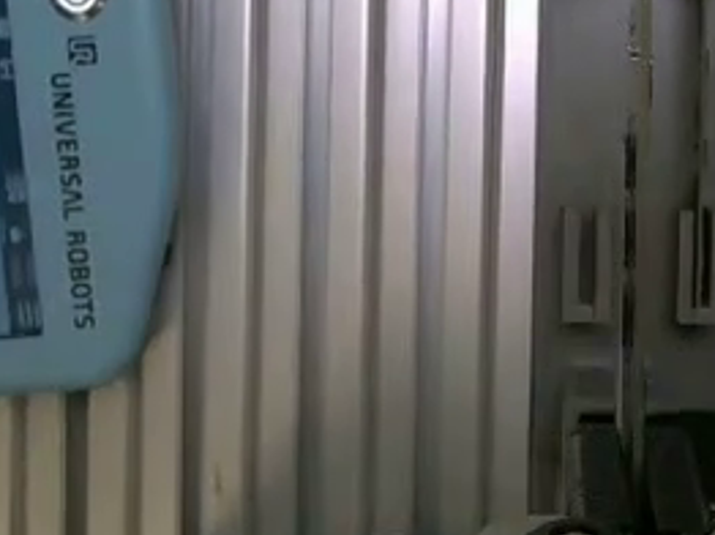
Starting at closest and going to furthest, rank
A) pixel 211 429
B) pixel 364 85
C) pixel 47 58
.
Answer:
pixel 47 58, pixel 364 85, pixel 211 429

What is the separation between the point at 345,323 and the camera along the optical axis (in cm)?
37.6

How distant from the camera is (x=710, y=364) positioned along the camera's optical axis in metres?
0.346

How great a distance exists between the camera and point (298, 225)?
0.373m

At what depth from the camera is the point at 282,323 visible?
379 mm

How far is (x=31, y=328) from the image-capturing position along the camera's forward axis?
35.9 cm

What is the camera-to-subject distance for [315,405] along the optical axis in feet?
1.256

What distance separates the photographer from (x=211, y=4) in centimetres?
37.0

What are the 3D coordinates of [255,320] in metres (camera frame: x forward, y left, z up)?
(0.383, 0.034, -0.017)

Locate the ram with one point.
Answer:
(634, 200)

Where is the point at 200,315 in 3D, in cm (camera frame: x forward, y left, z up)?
(38.5, 5.2, -1.5)

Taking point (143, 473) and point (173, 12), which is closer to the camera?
point (173, 12)

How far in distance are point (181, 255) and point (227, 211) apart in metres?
0.022

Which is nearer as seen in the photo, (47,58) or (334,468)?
(47,58)

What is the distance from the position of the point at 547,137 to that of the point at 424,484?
126 mm

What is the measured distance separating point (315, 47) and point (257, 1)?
25 mm

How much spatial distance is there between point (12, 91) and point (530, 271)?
0.173m

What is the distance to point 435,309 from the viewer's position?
371 millimetres
